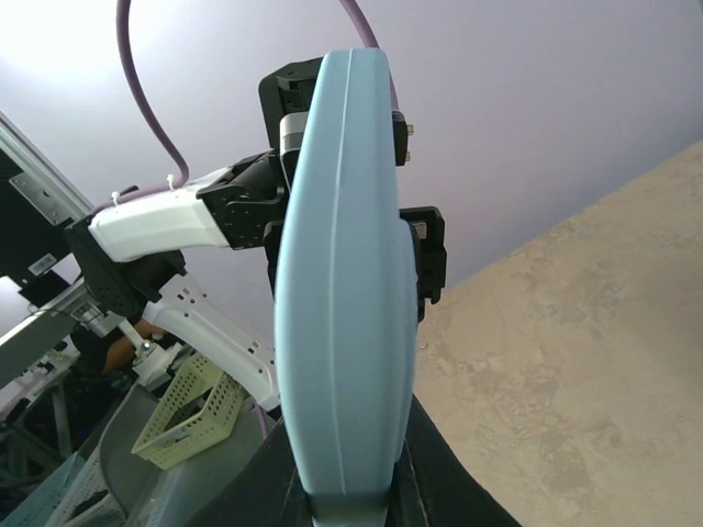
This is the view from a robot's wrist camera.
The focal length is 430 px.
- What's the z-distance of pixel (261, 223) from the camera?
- 32.4 cm
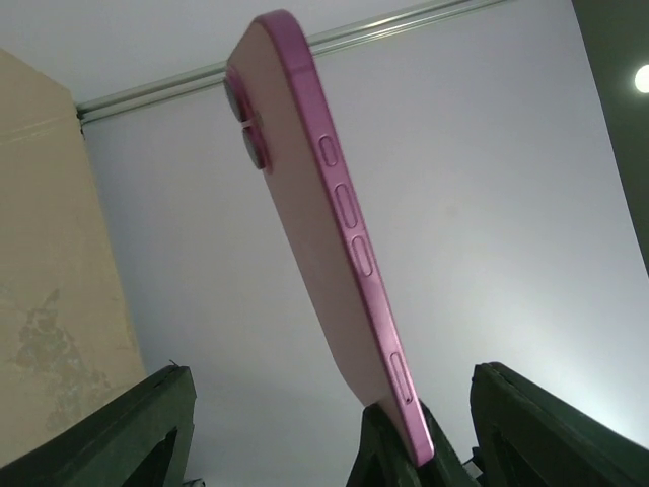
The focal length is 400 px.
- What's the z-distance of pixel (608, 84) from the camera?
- 74.3 cm
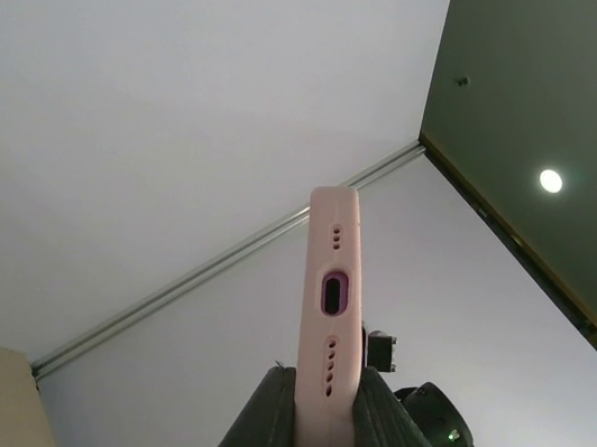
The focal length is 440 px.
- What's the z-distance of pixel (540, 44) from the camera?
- 83.9 cm
